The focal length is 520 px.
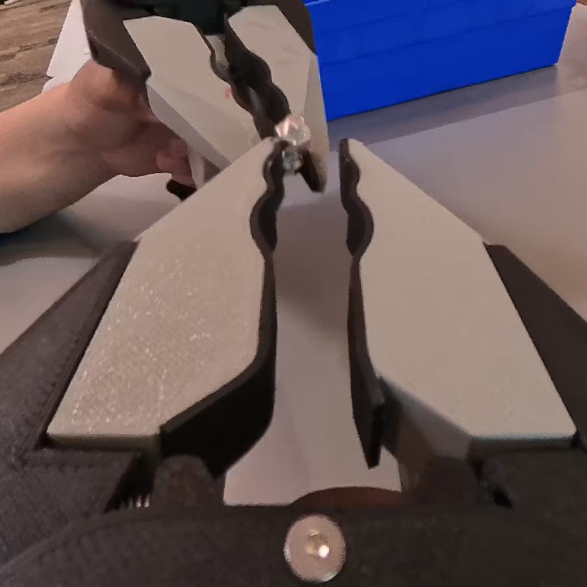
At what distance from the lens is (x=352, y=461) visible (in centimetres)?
22.4

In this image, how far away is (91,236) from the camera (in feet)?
1.168

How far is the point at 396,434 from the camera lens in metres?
0.077

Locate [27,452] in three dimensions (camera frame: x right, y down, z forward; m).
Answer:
(-0.031, 0.018, 0.068)

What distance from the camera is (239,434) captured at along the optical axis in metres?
0.078

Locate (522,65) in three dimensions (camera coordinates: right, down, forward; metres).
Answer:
(0.196, -0.196, 0.402)

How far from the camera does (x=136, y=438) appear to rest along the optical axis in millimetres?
69

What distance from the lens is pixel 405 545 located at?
0.181 ft

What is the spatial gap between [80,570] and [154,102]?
15.3 cm

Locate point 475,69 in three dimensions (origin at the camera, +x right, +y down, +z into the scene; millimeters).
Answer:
(152, -188, 394)

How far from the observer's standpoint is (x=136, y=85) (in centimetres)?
17.6

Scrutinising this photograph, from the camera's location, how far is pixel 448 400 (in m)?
0.071

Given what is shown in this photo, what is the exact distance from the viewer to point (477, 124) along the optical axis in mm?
370
